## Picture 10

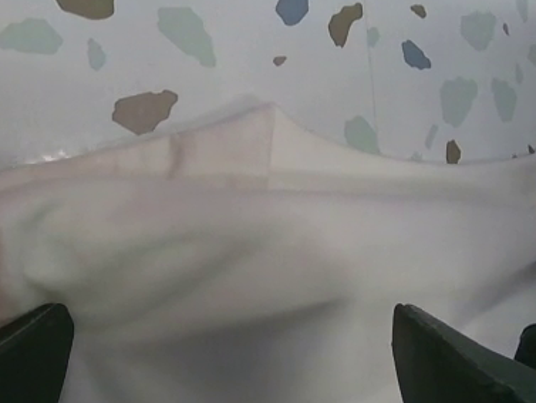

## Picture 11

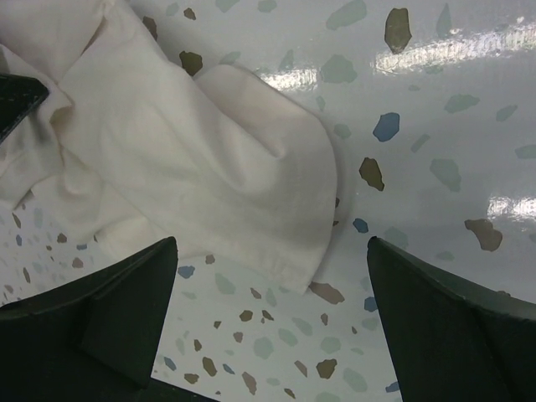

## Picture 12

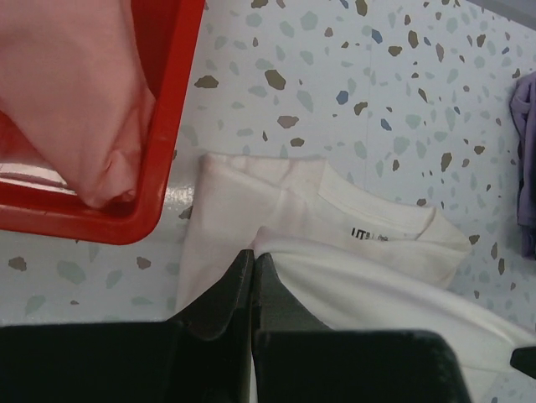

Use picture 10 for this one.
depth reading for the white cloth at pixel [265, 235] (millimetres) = 163
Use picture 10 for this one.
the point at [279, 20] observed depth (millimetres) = 189
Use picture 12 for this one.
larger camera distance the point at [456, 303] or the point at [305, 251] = point at [456, 303]
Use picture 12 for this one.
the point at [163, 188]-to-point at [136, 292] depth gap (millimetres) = 66
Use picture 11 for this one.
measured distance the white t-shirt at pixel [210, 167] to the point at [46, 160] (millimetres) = 186
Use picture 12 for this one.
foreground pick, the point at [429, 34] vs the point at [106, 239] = point at [106, 239]
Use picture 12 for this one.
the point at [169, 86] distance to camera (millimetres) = 179
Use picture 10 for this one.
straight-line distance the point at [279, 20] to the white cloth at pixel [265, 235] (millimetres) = 76
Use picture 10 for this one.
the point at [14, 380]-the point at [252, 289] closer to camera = point at [14, 380]
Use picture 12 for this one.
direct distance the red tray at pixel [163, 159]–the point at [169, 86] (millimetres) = 41
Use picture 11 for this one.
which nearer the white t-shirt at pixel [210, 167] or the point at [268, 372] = white t-shirt at pixel [210, 167]
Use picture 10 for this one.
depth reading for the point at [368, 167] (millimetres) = 205
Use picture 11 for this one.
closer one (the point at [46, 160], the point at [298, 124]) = point at [298, 124]
